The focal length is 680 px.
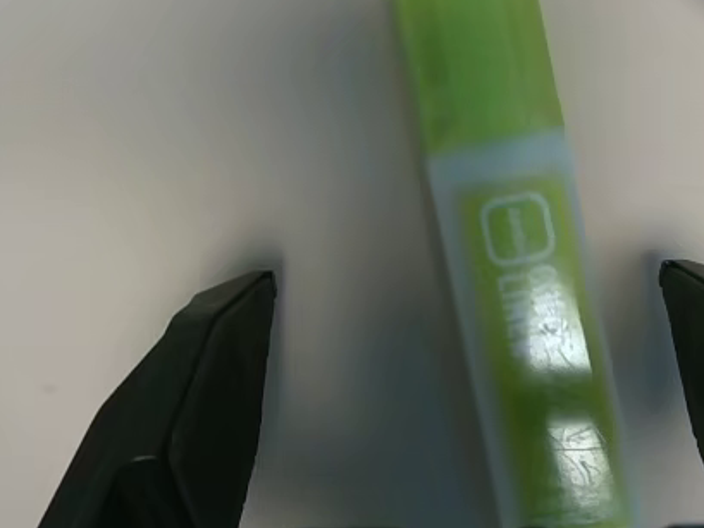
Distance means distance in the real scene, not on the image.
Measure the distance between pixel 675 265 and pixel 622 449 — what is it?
0.110ft

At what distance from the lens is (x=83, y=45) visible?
0.438 feet

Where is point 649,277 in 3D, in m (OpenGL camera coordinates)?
(0.055, -0.003, -0.121)

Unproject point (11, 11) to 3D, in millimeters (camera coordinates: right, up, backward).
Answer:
(-64, 48, -135)

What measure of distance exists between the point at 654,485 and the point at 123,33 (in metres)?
0.131

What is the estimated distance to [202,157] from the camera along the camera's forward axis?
13.1 centimetres

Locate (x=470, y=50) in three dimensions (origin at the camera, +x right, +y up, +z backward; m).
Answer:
(0.021, 0.037, -0.117)

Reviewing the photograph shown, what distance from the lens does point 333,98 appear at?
0.128 meters

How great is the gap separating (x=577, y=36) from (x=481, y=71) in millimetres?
22

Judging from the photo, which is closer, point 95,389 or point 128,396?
point 128,396

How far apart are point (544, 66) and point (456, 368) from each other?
5.7cm

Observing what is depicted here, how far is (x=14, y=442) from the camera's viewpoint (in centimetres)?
13.4

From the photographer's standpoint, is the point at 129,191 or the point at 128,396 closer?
the point at 128,396

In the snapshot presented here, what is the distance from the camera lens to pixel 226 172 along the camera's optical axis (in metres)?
0.130

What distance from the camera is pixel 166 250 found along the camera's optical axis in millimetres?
131

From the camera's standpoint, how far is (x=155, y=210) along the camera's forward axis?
0.131 meters

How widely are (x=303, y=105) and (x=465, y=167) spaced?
33mm

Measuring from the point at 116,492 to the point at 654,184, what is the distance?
101mm

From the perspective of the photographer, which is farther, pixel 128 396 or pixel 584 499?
pixel 584 499

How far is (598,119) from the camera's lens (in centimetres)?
12.2

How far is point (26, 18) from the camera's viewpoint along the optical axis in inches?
5.31
